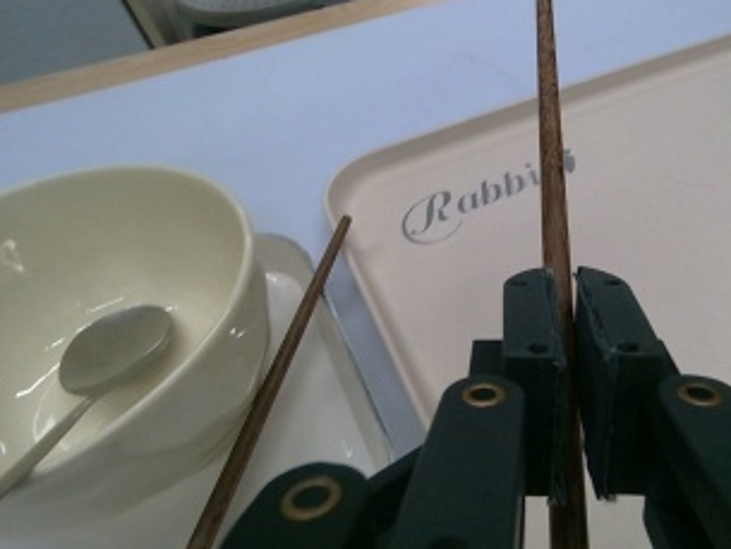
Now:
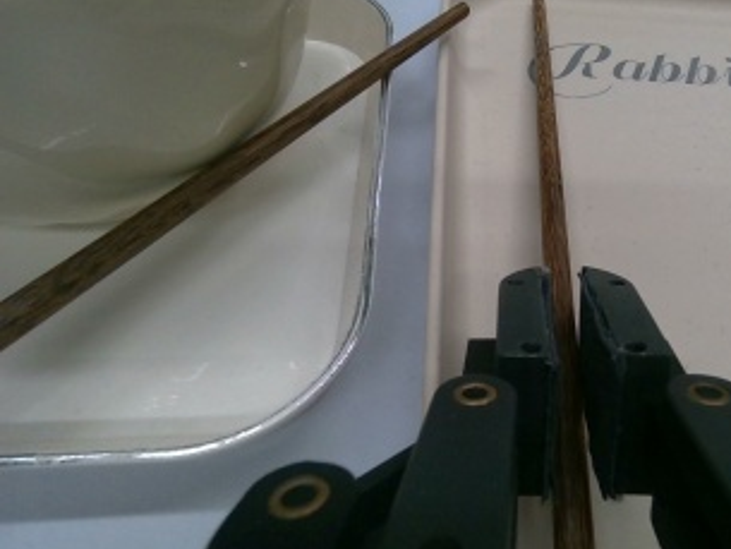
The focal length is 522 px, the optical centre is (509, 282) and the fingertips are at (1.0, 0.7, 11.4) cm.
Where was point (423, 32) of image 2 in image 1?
[330, 248]
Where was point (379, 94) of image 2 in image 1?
[323, 304]
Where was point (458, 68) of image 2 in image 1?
[357, 252]
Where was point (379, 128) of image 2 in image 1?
[333, 321]
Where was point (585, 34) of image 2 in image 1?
[428, 188]
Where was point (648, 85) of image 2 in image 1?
[484, 208]
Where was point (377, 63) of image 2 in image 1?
[314, 285]
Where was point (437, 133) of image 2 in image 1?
[368, 304]
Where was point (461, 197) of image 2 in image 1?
[404, 341]
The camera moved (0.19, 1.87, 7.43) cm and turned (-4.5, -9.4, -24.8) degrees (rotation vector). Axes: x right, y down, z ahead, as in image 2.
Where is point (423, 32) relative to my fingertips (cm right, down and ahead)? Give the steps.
Same point in image 1: (330, 248)
Lens distortion: small
With the camera's turn undone = (330, 248) rotated by (4.5, 9.4, 24.8) degrees = (455, 157)
Parallax in y = 157 - 32 = 125 px
Pixels from centre = 157 - 282 = -125 px
Depth = (focal length * move down - pixels from centre * move ahead) / parallax = (522 * 1.87 - (-125) * 7.43) / 125 = (976.14 - (-928.75)) / 125 = 1904.89 / 125 = 15.2 cm
Right of the camera = (x - centre x) * depth / focal length = (423 - 509) * 15.2 / 522 = -2.5 cm
Down from the camera = (y - centre y) * depth / focal length = (32 - 282) * 15.2 / 522 = -7.3 cm
From the fingertips = (right, down, depth) - fingertips = (-2.5, -7.3, 15.2) - (1.0, 0.7, 11.4) = (-3.5, -8.0, 3.8) cm
Between the fingers? no
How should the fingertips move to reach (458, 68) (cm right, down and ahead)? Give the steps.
Same point in image 1: (357, 252)
Lens distortion: small
With the camera's turn undone = (357, 252) rotated by (4.5, 9.4, 24.8) degrees = (477, 171)
Parallax in y = 171 - 68 = 103 px
Pixels from centre = 171 - 282 = -111 px
Depth = (focal length * move down - pixels from centre * move ahead) / parallax = (522 * 1.87 - (-111) * 7.43) / 103 = (976.14 - (-824.73)) / 103 = 1800.87 / 103 = 17.5 cm
Right of the camera = (x - centre x) * depth / focal length = (458 - 509) * 17.5 / 522 = -1.7 cm
Down from the camera = (y - centre y) * depth / focal length = (68 - 282) * 17.5 / 522 = -7.2 cm
From the fingertips = (right, down, depth) - fingertips = (-1.7, -7.2, 17.5) - (1.0, 0.7, 11.4) = (-2.7, -7.9, 6.1) cm
Between the fingers? no
